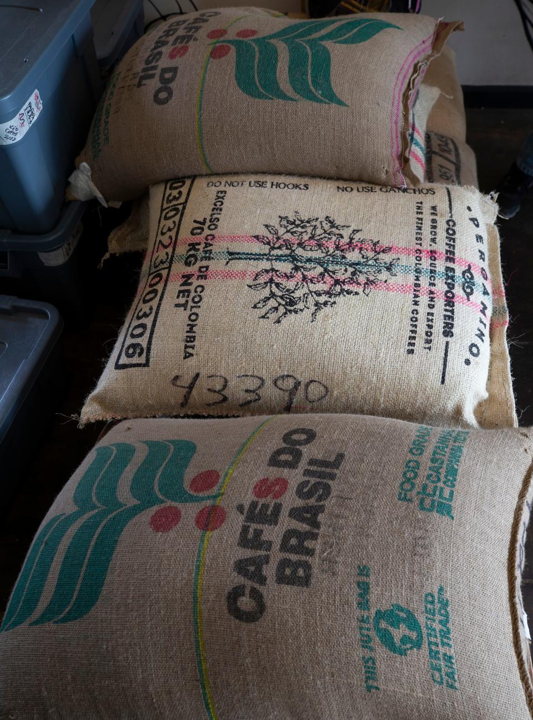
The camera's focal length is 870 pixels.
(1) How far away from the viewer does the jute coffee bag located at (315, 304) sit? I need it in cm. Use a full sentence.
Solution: Judging by eye, the jute coffee bag located at (315, 304) is 193 cm from the camera.
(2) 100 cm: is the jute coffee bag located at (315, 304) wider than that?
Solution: no
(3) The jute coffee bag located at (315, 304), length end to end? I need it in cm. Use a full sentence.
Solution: At its longest, the jute coffee bag located at (315, 304) measures roughly 84 cm.
